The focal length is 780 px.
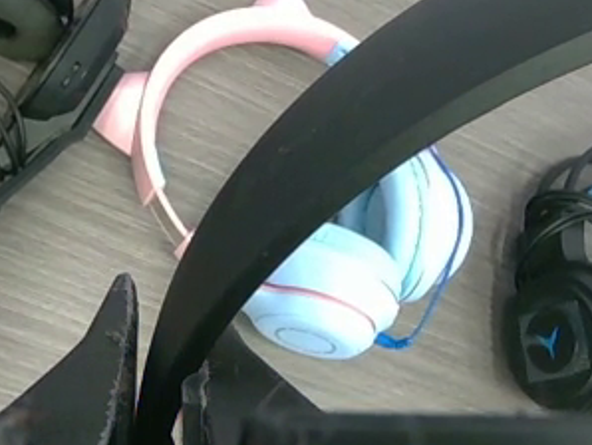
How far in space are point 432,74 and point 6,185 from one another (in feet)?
1.062

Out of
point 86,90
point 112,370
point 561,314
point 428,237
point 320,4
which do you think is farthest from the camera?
point 320,4

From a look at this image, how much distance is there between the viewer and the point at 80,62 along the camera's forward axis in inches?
14.28

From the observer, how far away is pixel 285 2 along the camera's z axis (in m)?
0.487

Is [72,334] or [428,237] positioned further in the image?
[428,237]

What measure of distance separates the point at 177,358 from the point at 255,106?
394 mm

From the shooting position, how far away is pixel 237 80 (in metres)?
0.480

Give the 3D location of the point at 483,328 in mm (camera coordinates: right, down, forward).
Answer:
(120, 69, 532)

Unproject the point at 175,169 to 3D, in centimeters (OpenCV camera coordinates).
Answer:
(-7.0, -3.1, 44.8)

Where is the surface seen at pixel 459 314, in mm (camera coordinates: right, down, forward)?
(104, 59, 524)

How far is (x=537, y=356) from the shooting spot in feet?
1.617

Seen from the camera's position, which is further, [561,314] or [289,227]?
[561,314]

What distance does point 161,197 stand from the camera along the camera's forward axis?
40.5 cm

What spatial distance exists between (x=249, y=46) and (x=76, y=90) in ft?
0.489

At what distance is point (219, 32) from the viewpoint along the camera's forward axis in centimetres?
45.2

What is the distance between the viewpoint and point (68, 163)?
0.419 metres

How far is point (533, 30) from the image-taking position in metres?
0.079

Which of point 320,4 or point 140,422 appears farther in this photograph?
point 320,4

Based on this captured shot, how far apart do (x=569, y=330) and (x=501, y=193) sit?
12.1cm

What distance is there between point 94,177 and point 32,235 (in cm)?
4.8

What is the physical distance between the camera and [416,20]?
0.089m

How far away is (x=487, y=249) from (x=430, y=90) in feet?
1.575

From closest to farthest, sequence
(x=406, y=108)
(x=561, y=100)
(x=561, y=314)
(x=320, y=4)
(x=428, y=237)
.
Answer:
(x=406, y=108), (x=428, y=237), (x=561, y=314), (x=320, y=4), (x=561, y=100)
